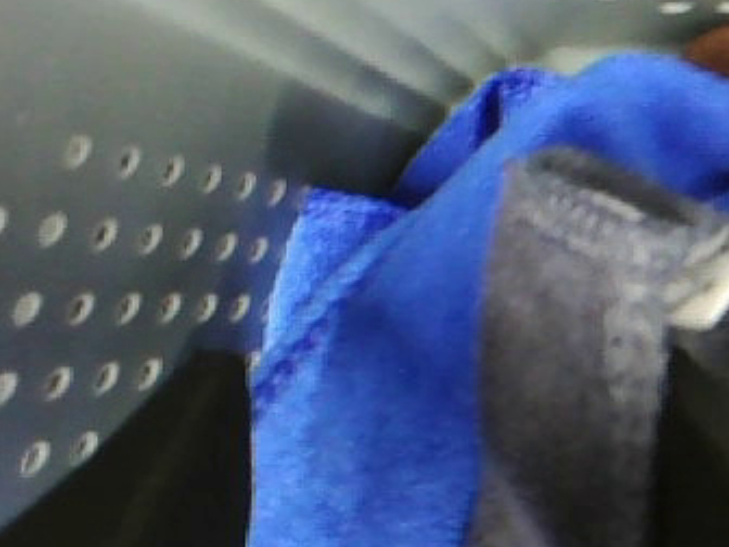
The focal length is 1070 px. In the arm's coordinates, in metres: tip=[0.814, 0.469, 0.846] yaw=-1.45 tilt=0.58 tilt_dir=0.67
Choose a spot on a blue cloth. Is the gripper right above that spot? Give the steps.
Blue cloth: at (359, 456)
Going straight down, the gripper lands at: (466, 411)
Offset right in the image ≈ -0.016 m
Offset up in the image ≈ -0.007 m
Image right, in the arm's axes = (cos(yaw), sin(yaw)) = (cos(-1.45), sin(-1.45)) = (0.121, -0.993)
Image up, in the arm's axes = (-sin(yaw), cos(yaw)) = (0.993, 0.121)
Move = offset right × image right + offset up × image up = -0.016 × (0.121, -0.993) + (-0.007) × (0.993, 0.121) = (-0.009, 0.015) m
Goal = tip + move = (0.814, 0.469) + (-0.009, 0.015) = (0.805, 0.484) m
Length of the move = √((-0.009)² + 0.015²) = 0.017 m
Lined up (within 0.02 m)? 0.017 < 0.02, so yes
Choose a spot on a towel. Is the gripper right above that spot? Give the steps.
Towel: at (586, 413)
Going straight down, the gripper lands at: (466, 411)
Offset right in the image ≈ 0.016 m
Offset up in the image ≈ 0.001 m
Image right, in the arm's axes = (cos(yaw), sin(yaw)) = (cos(-1.45), sin(-1.45)) = (0.121, -0.993)
Image up, in the arm's axes = (-sin(yaw), cos(yaw)) = (0.993, 0.121)
Move = offset right × image right + offset up × image up = 0.016 × (0.121, -0.993) + 0.001 × (0.993, 0.121) = (0.003, -0.016) m
Goal = tip + move = (0.814, 0.469) + (0.003, -0.016) = (0.817, 0.453) m
Length of the move = √(0.003² + (-0.016)²) = 0.016 m
Lined up (within 0.02 m)? 0.016 < 0.02, so yes
